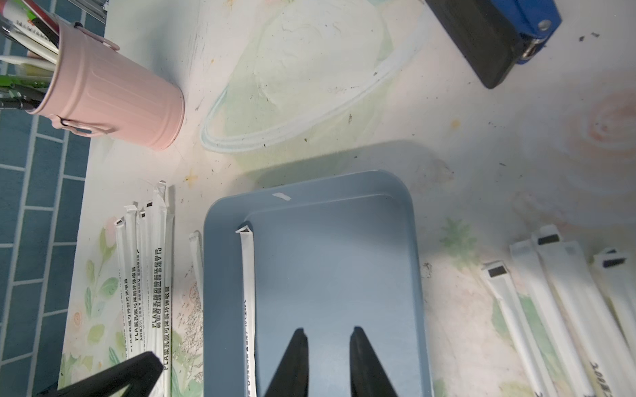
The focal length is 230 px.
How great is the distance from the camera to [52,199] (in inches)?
17.77

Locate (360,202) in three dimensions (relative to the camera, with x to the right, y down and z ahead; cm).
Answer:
(3.7, 0.4, 19.6)

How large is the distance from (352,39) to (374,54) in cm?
2.9

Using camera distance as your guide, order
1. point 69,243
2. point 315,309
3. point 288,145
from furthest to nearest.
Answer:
point 69,243, point 288,145, point 315,309

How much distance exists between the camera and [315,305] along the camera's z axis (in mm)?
201

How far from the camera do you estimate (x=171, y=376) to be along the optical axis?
0.274m

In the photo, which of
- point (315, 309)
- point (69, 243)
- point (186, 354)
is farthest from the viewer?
point (69, 243)

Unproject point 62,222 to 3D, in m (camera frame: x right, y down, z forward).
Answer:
(-0.504, 0.045, 0.459)

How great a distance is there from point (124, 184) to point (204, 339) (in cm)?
29.7

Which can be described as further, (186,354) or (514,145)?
(186,354)

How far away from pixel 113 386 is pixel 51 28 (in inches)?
11.42

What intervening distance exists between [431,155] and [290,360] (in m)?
0.165

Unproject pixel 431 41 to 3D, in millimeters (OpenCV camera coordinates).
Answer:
(93, -120, 189)

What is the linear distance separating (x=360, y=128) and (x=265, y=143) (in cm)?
10.6

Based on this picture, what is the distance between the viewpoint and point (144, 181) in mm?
343

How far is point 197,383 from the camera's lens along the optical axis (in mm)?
255

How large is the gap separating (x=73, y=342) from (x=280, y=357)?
0.424 meters

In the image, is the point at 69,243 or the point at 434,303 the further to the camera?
the point at 69,243

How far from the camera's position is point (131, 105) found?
0.268 m

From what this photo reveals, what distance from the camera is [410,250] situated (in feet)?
0.574

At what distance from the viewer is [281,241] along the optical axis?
22.3cm

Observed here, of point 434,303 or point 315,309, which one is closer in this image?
point 434,303

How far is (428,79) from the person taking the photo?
0.611ft
